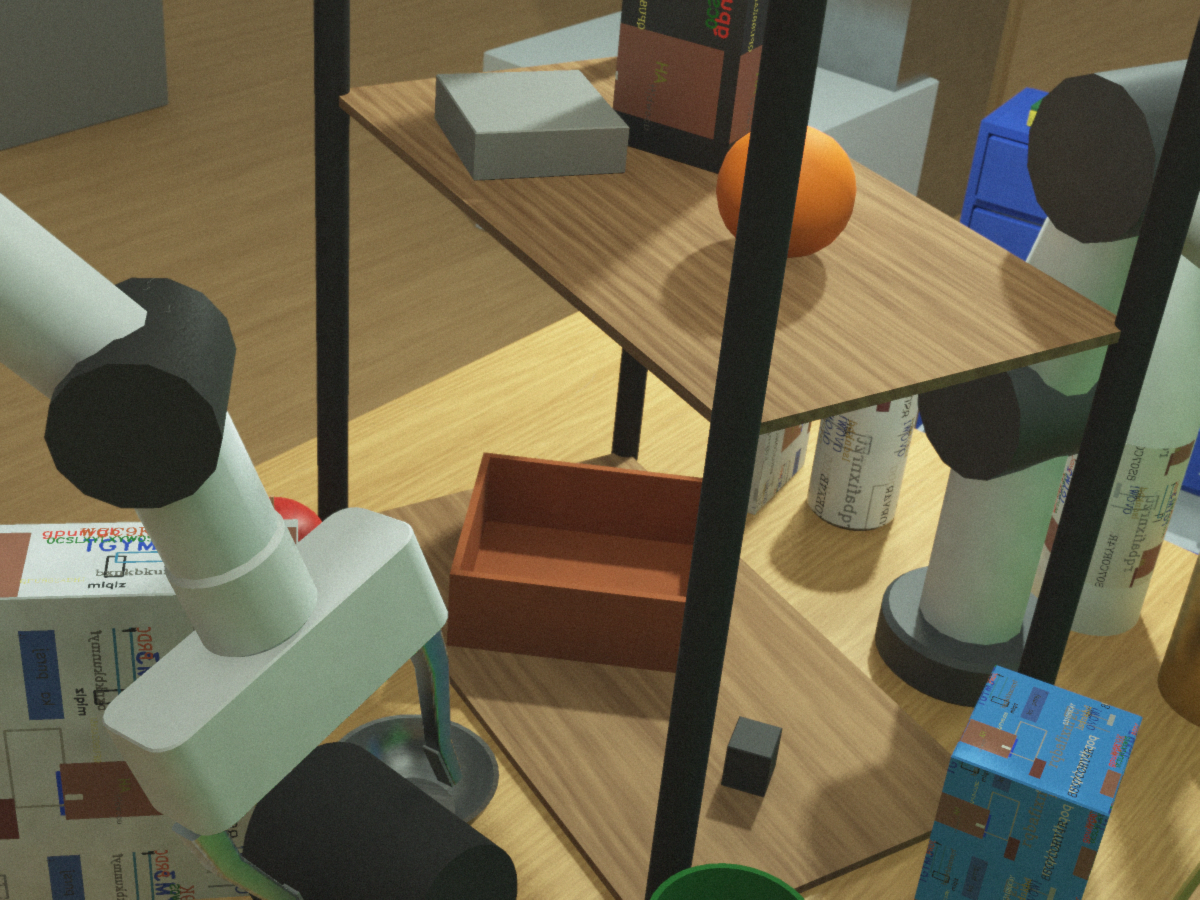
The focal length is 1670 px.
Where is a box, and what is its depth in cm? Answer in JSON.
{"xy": [530, 124], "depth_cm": 89.3}
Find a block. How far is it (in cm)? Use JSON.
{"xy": [751, 756], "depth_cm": 94.6}
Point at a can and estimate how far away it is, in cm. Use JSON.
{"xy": [862, 464], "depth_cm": 117.6}
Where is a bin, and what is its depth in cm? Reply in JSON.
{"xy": [574, 546], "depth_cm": 114.9}
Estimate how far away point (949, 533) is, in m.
1.030
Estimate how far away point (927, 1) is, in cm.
281.1
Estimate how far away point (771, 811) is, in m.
0.950
